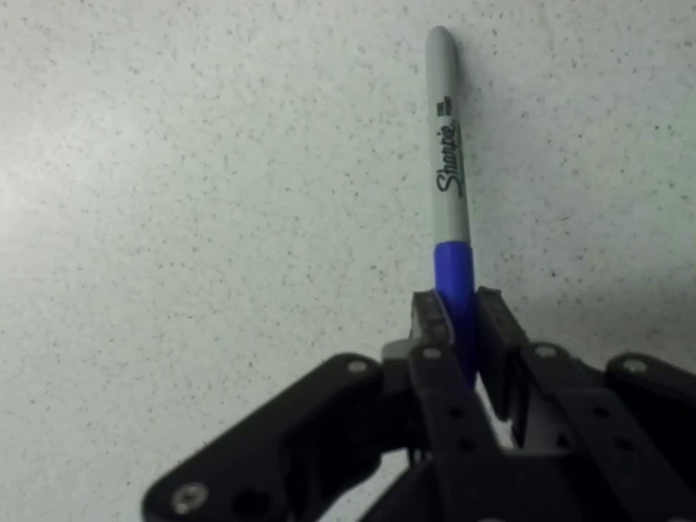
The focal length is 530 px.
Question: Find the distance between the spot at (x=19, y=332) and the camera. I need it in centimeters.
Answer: 28.3 centimeters

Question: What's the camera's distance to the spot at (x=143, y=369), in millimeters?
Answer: 269 millimeters

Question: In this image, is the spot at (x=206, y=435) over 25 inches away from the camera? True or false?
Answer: false

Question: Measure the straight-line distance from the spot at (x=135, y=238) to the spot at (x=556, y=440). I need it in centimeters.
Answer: 21.2 centimeters

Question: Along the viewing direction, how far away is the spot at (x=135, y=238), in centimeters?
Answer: 25.4 centimeters

